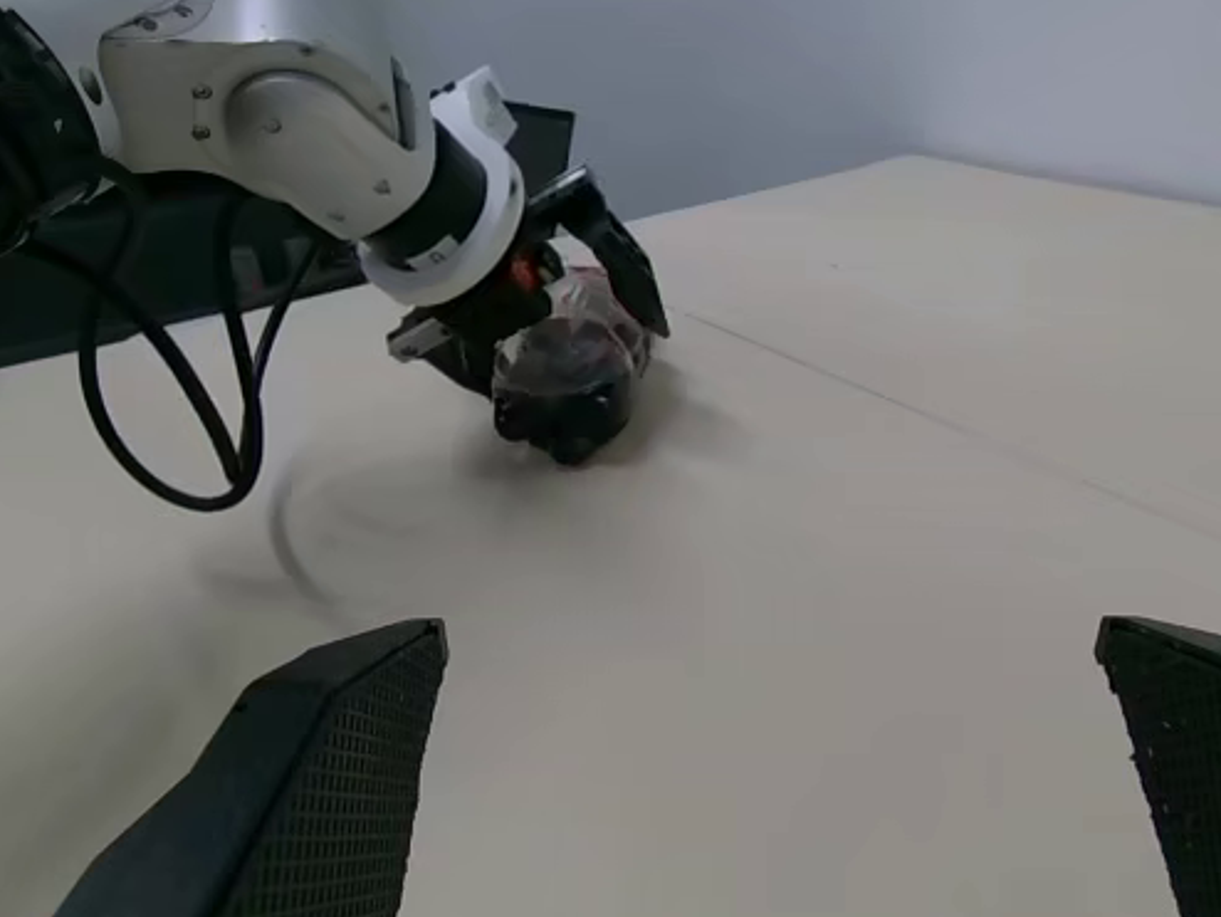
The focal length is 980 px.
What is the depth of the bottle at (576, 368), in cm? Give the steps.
Physical size: about 7.6 cm
Endpoints: (511, 442), (626, 313)
Apparent size = sqrt((626 - 511)^2 + (442 - 313)^2) = 173 px
Distance = focal length * physical size / apparent size = 980 * 7.6 / 173 = 43.1 cm
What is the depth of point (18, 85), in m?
0.237
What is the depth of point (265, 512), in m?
0.406
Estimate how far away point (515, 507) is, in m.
0.397
